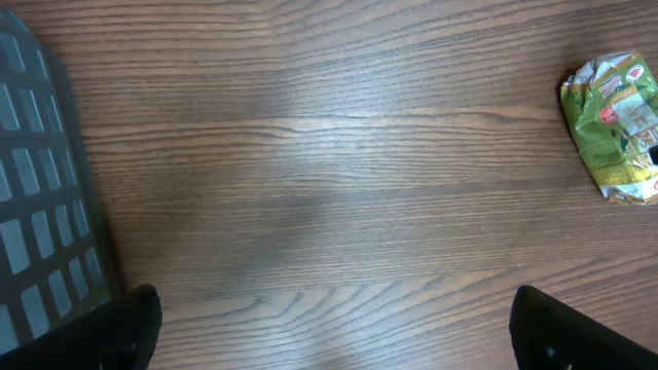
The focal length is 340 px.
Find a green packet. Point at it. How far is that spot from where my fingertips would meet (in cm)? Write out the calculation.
Where the fingertips would meet: pixel (327, 304), depth ≈ 9.5 cm
Green packet: pixel (609, 91), depth ≈ 28.7 cm
Ahead = object depth − fingertip depth = 28.7 − 9.5 = 19.2 cm
Right of the fingertips ≈ 24.3 cm
Down from the fingertips ≈ -11.6 cm
Total distance = √(ahead² + right² + down²) = √(19.2² + 24.3² + (-11.6)²) = 33.1 cm
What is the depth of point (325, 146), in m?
0.299
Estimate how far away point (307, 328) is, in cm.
31.9
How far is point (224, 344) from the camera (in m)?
0.311
